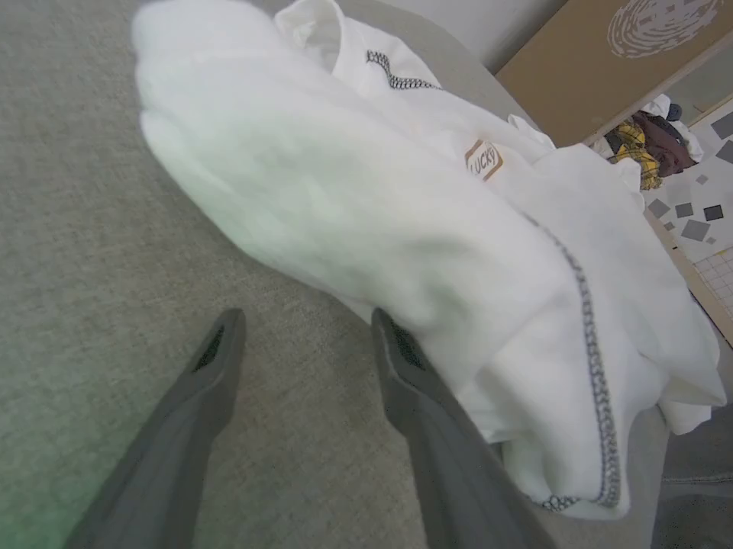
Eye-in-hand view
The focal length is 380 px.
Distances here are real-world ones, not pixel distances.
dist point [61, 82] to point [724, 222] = 173.4 cm
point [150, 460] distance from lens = 5.9 cm
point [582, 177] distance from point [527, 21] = 72.0 cm
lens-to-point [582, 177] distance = 23.5 cm
